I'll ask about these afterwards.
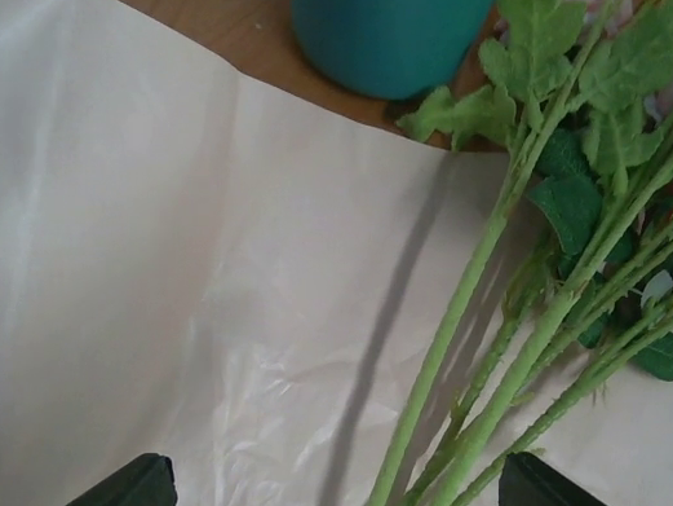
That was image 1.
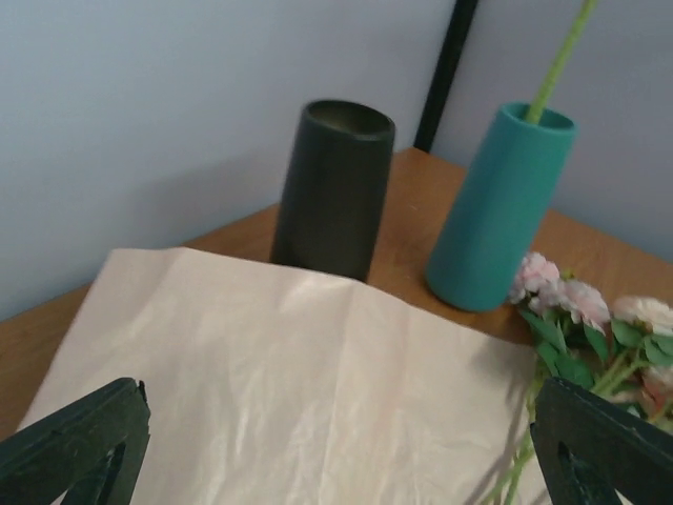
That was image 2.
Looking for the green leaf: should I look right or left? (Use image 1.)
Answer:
Right.
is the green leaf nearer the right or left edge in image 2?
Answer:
Right.
